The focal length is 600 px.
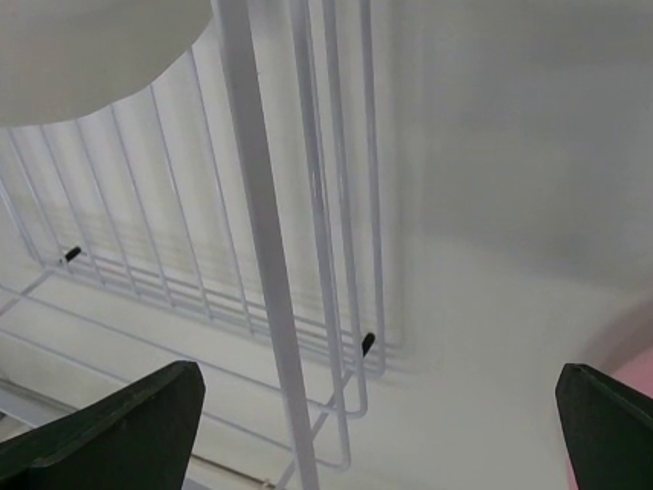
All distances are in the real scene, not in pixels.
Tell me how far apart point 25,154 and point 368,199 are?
9.95 inches

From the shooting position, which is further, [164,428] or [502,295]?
[502,295]

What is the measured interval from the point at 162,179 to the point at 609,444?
290 mm

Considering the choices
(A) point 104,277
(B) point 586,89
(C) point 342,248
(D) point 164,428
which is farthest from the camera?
(A) point 104,277

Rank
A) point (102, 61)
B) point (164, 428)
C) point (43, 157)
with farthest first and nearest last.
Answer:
point (43, 157) > point (102, 61) > point (164, 428)

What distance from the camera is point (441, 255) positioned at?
27.0 cm

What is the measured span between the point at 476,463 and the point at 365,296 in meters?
0.12

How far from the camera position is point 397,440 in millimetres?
353

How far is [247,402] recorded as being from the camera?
0.42 meters

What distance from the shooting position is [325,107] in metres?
0.27

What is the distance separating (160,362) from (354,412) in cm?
16.9

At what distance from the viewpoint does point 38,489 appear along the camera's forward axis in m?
0.08

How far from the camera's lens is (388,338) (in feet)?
1.03

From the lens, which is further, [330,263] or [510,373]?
[330,263]

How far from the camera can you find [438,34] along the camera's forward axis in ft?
0.73

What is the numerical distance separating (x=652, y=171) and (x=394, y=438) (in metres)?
0.22

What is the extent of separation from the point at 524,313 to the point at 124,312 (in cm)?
29.6

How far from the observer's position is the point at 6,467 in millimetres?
85

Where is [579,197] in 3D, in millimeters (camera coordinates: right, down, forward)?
(96, -18, 222)

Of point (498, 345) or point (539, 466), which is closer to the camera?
point (498, 345)

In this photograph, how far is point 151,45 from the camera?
19.2 cm

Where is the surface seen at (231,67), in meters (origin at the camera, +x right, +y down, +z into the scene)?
(-0.021, -0.040, 0.142)

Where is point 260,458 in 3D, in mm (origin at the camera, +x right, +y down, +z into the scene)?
(-50, 162, 449)
